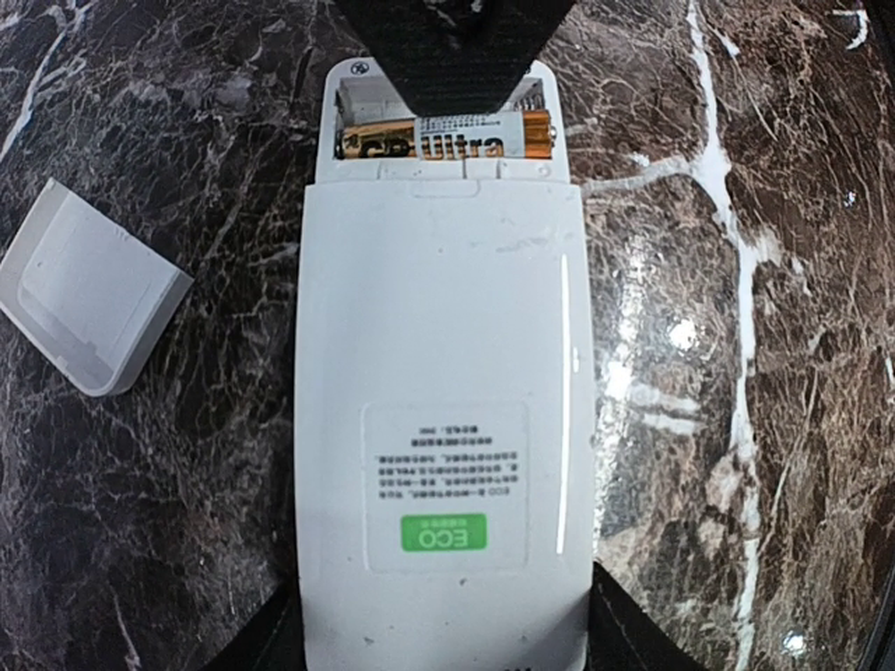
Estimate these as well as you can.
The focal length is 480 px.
Query: If you want to line up with the loose cover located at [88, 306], is it a left or a right move?
Result: Left
Query: The loose cover: still ahead of the fingertips after they advance 0.02 meters in the direction they face? Return a boolean.
Result: True
Query: In its own camera frame, must the tool tip rise or drop to point straight at the loose cover?
Result: Up
